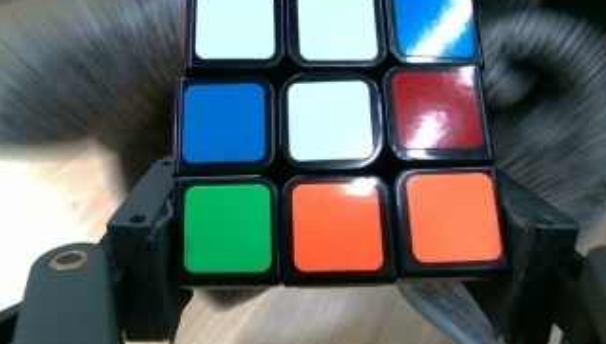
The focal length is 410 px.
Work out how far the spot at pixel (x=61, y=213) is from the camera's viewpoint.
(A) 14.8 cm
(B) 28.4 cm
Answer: (B) 28.4 cm
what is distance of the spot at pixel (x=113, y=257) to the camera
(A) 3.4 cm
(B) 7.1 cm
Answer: (B) 7.1 cm
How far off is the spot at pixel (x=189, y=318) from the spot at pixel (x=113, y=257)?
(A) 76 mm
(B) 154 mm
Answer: (B) 154 mm
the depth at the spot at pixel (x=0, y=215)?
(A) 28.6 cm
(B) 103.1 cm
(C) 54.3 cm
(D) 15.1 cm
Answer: (A) 28.6 cm
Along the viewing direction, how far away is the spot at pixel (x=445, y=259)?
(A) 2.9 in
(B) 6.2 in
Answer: (A) 2.9 in
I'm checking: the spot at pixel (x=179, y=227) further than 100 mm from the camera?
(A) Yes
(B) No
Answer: (B) No
